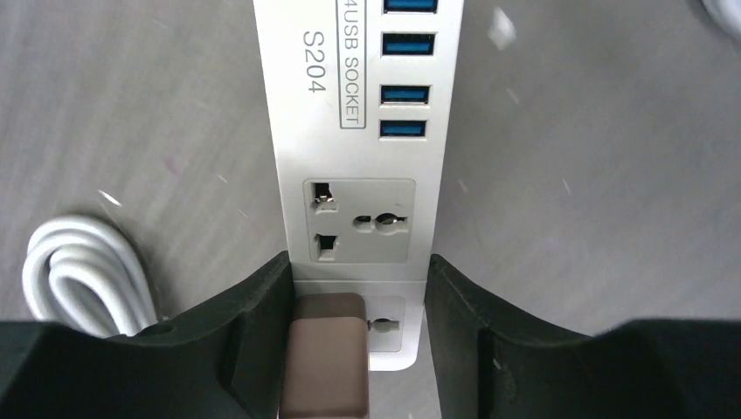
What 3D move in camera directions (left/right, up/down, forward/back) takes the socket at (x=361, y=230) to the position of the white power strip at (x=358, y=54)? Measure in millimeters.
left: 0 mm; up: 45 mm; back: 31 mm
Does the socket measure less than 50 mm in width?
yes
